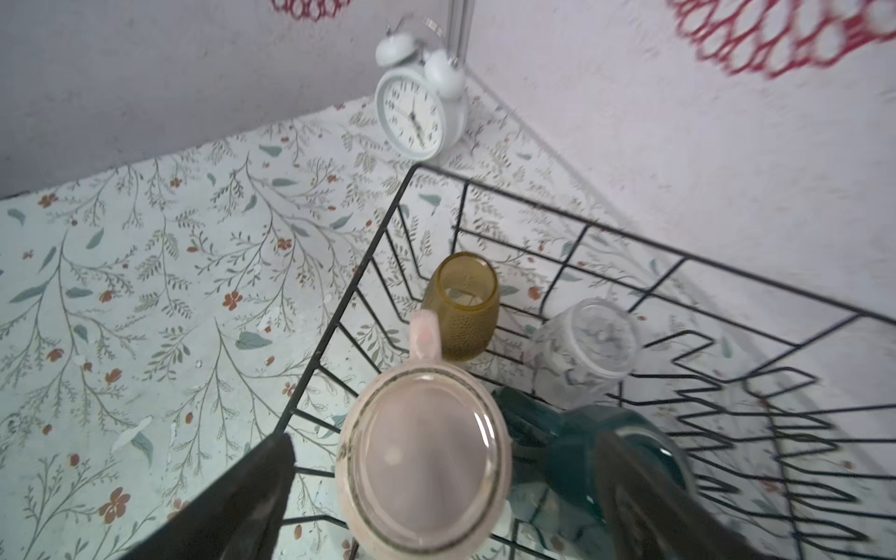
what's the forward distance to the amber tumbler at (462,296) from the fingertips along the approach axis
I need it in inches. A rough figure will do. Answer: 6 in
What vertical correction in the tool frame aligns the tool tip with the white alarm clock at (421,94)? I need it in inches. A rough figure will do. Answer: 4 in up
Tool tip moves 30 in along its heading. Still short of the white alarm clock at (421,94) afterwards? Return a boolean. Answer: false
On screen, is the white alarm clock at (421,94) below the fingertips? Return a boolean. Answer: false
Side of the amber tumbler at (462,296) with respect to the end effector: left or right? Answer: right
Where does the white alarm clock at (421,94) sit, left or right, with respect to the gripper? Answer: left
